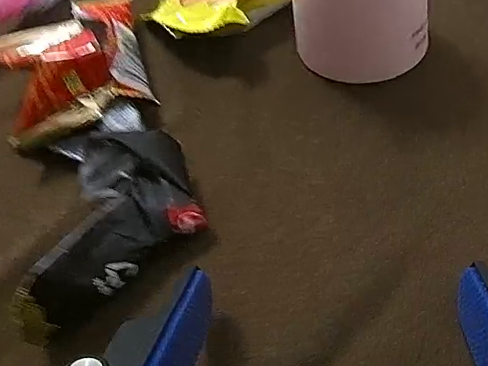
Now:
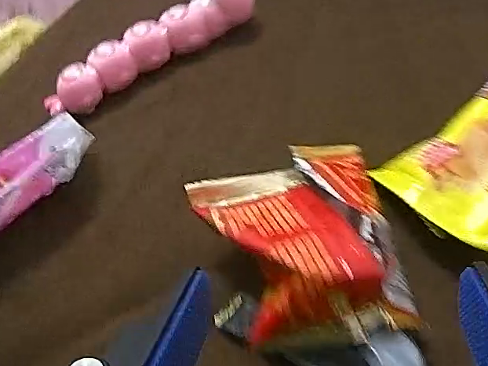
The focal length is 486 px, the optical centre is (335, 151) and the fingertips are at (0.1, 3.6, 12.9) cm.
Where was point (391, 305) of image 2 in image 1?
[116, 82]
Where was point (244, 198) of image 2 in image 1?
[33, 46]
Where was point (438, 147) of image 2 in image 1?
out of view
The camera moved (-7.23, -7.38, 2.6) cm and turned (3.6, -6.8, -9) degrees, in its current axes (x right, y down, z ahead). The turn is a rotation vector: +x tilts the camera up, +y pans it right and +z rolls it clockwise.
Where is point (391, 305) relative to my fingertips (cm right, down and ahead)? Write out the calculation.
Match in image 1: (116, 82)
Lens distortion: noticeable, but triangulation still works here
Without the rotation = (116, 82) rotated by (-3.6, 6.8, 9) degrees = (194, 88)
Parallax in y = 88 - 305 = -217 px
Pixels from centre = 88 - 151 = -63 px
Depth = (focal length × move down - pixels from centre × move ahead) / parallax = (486 × (-7.38) - (-63) × 2.6) / (-217) = (-3586.68 - (-163.8)) / (-217) = -3422.88 / (-217) = 15.8 cm
Right of the camera ≈ 1.9 cm
Down from the camera ≈ 5.2 cm
Offset = (right, down, depth) - fingertips = (1.9, 5.2, 15.8) - (0.1, 3.6, 12.9) = (1.8, 1.6, 2.9) cm
Is that point where the fingertips would close? no
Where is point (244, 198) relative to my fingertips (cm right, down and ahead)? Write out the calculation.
Match in image 1: (33, 46)
Lens distortion: too large to triangulate
Estimated depth ≈ 17.3 cm
Right of the camera = (x - centre x) × depth / focal length = (244 - 335) × 17.3 / 486 = -3.2 cm
Down from the camera = (y - centre y) × depth / focal length = (198 - 151) × 17.3 / 486 = 1.7 cm
Offset = (right, down, depth) - fingertips = (-3.2, 1.7, 17.3) - (0.1, 3.6, 12.9) = (-3.3, -1.9, 4.4) cm
Is that point where the fingertips would close? no
